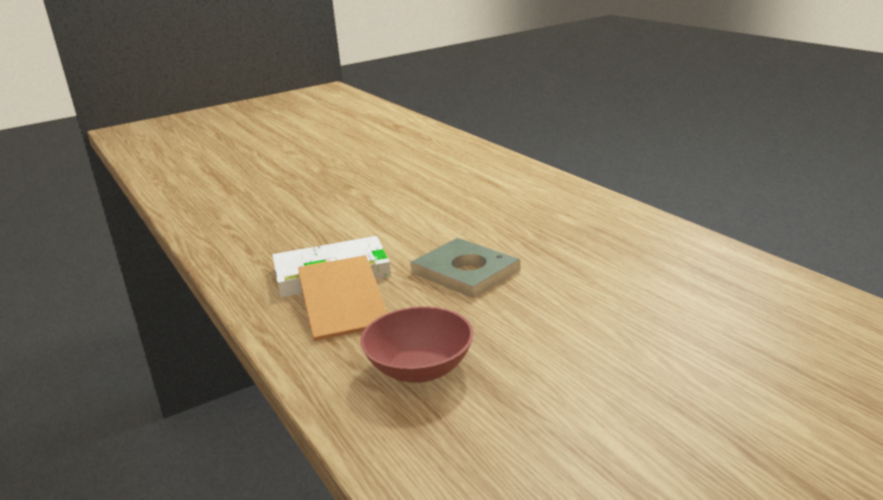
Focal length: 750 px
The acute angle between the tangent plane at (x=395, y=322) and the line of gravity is 24 degrees.
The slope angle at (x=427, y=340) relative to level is 42 degrees.
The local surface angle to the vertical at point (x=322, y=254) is 90 degrees.
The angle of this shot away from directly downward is 64 degrees.
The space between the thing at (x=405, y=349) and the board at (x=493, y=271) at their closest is 8.6 cm.
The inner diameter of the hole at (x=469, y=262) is 4.1 cm.
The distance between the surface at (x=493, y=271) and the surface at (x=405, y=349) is 16.3 cm.
